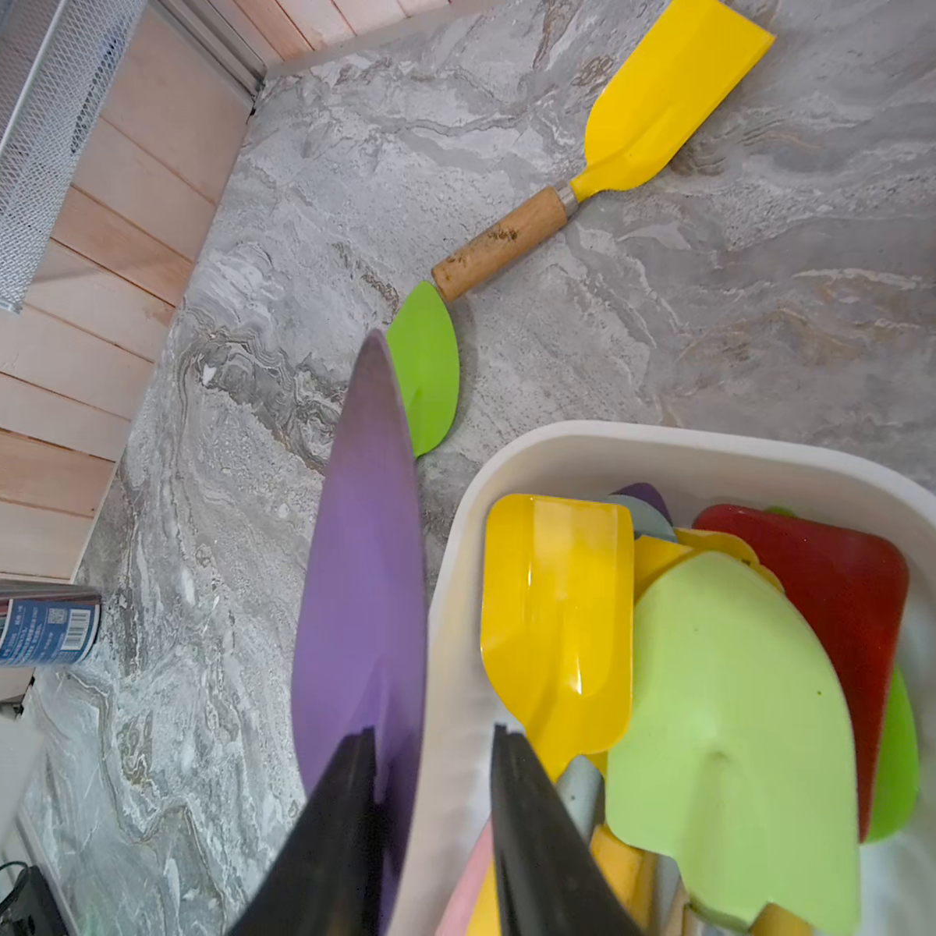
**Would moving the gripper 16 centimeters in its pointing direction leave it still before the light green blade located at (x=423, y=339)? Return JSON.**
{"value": true}

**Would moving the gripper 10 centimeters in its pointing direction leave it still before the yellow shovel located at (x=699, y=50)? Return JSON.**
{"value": true}

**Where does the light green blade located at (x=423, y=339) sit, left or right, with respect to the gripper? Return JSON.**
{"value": "left"}

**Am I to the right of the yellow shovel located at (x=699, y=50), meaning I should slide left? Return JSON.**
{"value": false}

